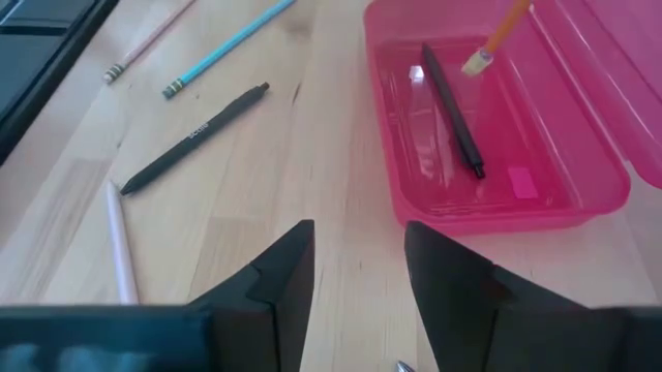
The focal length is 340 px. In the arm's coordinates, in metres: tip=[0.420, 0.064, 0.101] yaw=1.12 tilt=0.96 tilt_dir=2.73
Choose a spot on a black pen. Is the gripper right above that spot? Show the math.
Black pen: at (448, 96)
Where the gripper would land: (357, 317)
Offset right in the picture ≈ 0.079 m
Offset up in the picture ≈ 0.167 m
Picture right, in the arm's axes = (cos(yaw), sin(yaw)) = (cos(1.12), sin(1.12)) = (0.436, 0.900)
Picture up, in the arm's axes = (-sin(yaw), cos(yaw)) = (-0.900, 0.436)
Move = offset right · picture right + offset up · picture up = 0.079 · (0.436, 0.900) + 0.167 · (-0.900, 0.436) = (-0.116, 0.144) m
New position = tip + move = (0.420, 0.064) + (-0.116, 0.144) = (0.304, 0.208) m
Length of the move = √((-0.116)² + 0.144²) = 0.185 m
Lined up (within 0.02 m)? 0.185 ≥ 0.02, so no
